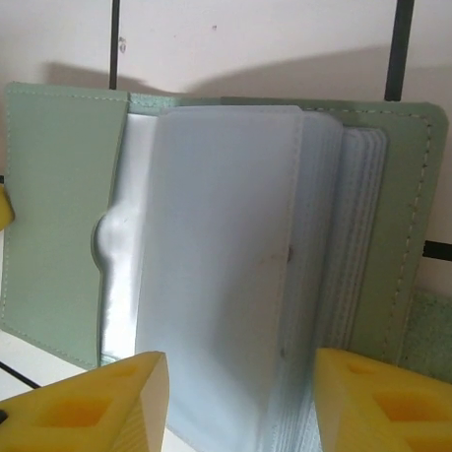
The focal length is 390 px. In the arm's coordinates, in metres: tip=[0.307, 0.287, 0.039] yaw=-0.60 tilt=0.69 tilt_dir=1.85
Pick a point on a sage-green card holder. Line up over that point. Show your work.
Sage-green card holder: pixel (65, 131)
Where the gripper would land: (248, 365)
Error right in the picture ≈ -0.079 m
Error up in the picture ≈ 0.068 m
Picture right, in the arm's axes = (cos(yaw), sin(yaw)) = (cos(-0.60), sin(-0.60)) = (0.825, -0.565)
Picture up, in the arm's axes = (-sin(yaw), cos(yaw)) = (0.565, 0.825)
Move = error right · picture right + error up · picture up = -0.079 · (0.825, -0.565) + 0.068 · (0.565, 0.825) = (-0.027, 0.101) m
Target = tip + move = (0.307, 0.287) + (-0.027, 0.101) = (0.280, 0.388) m
Length of the move = √((-0.027)² + 0.101²) = 0.105 m
Lined up before moving (within 0.02 m)? 0.105 ≥ 0.02, so no
